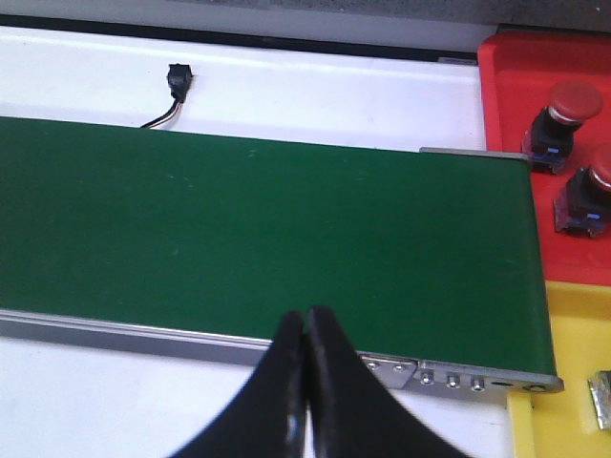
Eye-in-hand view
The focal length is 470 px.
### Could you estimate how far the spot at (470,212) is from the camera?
around 12.2 inches

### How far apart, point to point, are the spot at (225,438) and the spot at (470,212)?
around 10.8 inches

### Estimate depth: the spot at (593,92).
around 13.6 inches

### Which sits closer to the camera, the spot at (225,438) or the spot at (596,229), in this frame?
the spot at (225,438)

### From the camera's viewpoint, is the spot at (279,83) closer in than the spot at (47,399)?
no

